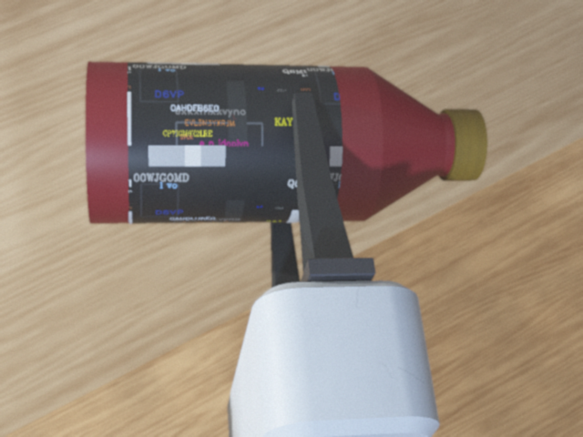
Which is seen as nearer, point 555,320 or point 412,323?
point 412,323

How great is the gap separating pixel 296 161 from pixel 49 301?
1.298 meters

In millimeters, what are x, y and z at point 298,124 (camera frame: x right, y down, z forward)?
(2, -34, 330)

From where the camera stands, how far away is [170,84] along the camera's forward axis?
34.1cm

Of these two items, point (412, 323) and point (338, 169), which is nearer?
point (412, 323)

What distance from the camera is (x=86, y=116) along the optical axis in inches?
12.98

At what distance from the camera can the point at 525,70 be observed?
1.793 m

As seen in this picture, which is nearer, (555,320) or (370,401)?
(370,401)

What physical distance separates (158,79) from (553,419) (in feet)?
1.467

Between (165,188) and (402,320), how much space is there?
11.1cm

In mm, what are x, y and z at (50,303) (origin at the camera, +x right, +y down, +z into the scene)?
(-405, 143, 1549)

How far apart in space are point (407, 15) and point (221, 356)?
1.312 metres

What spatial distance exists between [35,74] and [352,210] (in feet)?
5.046

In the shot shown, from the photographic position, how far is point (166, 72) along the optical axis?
346mm

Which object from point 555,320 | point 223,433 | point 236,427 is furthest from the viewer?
point 555,320

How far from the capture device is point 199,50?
1.813 metres

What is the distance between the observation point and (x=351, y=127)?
34.5 cm

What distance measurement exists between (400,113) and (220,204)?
0.078 metres

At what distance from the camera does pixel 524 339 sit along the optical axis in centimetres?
69.5

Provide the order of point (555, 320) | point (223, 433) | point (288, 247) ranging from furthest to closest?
point (555, 320), point (223, 433), point (288, 247)

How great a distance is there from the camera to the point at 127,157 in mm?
332

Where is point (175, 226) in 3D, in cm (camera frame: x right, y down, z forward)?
(-20.4, 1.4, 162.2)

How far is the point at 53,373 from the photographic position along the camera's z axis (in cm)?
148.9
